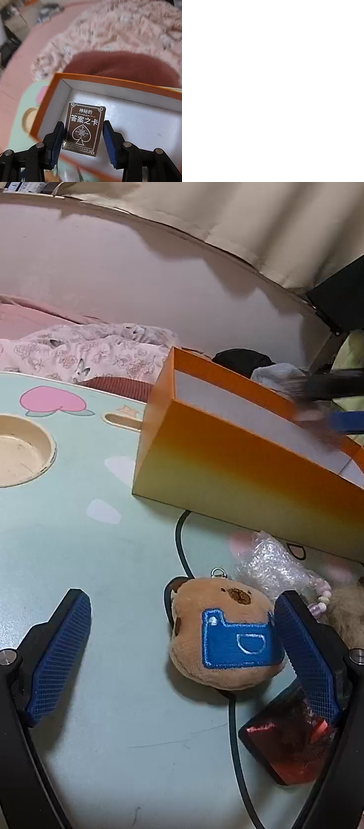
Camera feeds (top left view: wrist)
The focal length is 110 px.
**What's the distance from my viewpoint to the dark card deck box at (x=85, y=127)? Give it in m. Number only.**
0.114

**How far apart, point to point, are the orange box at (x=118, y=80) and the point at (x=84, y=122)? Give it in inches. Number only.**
3.0

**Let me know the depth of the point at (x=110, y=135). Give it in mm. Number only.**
93

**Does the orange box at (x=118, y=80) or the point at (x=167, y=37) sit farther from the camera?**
point at (x=167, y=37)

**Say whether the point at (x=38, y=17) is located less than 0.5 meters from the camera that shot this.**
no

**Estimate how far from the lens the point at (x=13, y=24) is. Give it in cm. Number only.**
97.3

